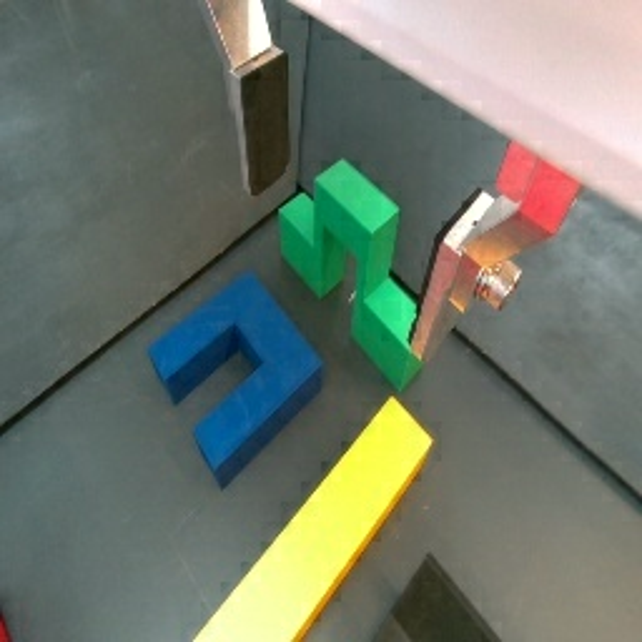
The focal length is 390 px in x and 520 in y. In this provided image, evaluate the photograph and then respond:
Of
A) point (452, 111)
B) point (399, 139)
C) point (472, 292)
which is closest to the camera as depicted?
point (472, 292)

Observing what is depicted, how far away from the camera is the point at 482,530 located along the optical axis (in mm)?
279

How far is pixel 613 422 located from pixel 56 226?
45.2cm

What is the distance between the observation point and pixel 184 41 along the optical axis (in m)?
0.357

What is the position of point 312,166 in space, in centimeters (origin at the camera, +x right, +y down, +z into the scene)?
(-0.1, -13.5, 44.8)

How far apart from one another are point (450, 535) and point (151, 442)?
0.230 metres

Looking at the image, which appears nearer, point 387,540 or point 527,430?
point 387,540

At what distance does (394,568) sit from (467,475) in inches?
3.12

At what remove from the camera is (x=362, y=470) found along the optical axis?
0.260 meters

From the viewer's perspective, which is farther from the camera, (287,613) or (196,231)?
(196,231)

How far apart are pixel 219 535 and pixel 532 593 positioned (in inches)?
8.47

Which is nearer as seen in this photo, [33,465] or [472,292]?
[472,292]

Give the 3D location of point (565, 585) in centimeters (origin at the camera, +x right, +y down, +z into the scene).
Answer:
(17.1, 13.3, 26.3)

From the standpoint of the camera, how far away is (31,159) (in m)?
0.304

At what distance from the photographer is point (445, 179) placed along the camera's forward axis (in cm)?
36.4

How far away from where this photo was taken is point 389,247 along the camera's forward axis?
304mm

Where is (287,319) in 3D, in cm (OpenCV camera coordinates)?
(-2.2, -0.3, 32.5)

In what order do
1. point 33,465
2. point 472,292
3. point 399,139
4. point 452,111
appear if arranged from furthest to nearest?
1. point 399,139
2. point 452,111
3. point 33,465
4. point 472,292

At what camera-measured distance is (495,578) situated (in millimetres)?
265

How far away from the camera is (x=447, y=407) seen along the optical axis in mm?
324

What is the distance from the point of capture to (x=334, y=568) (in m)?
0.232

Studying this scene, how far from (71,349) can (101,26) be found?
203 millimetres

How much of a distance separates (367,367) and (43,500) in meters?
0.260
